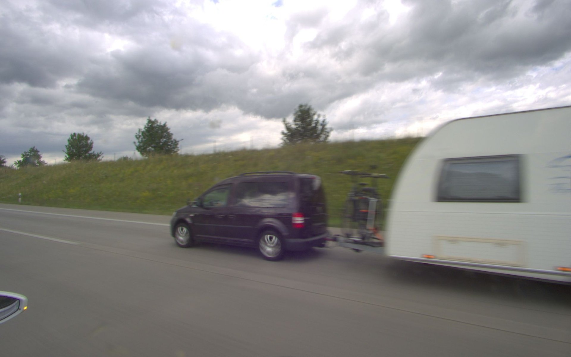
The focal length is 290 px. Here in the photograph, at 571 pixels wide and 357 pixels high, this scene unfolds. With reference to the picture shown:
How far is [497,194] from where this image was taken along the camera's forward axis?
3.86 metres

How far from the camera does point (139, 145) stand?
44.1 meters

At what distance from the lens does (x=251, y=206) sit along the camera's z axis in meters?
6.51

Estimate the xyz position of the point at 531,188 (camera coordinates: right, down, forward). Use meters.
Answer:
(3.15, 0.05, 3.75)

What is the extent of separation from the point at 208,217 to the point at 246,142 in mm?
23616

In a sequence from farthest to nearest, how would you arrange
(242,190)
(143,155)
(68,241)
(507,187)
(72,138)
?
(72,138) > (143,155) > (68,241) > (242,190) > (507,187)

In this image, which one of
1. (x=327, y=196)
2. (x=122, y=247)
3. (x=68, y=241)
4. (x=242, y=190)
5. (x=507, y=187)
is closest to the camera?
(x=507, y=187)

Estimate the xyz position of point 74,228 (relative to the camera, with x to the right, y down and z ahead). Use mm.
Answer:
(-7955, 1594, 11008)

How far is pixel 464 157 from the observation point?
4.09 meters

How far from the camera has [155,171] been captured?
30.8 m

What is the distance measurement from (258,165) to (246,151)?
4.64 meters

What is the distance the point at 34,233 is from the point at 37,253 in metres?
3.76

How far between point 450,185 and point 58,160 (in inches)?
2565

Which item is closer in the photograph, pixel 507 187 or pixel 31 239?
pixel 507 187

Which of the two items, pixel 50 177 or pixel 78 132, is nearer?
pixel 50 177

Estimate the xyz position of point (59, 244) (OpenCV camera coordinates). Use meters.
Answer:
(-6.08, 1.55, 7.85)

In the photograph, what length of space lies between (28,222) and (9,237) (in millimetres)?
4480

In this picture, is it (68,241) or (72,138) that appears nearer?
(68,241)

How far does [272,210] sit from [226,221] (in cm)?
123

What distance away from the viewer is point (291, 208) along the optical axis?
5772 mm

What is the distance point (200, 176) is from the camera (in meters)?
26.3

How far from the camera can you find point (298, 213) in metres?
5.72

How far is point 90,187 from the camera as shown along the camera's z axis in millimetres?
32912
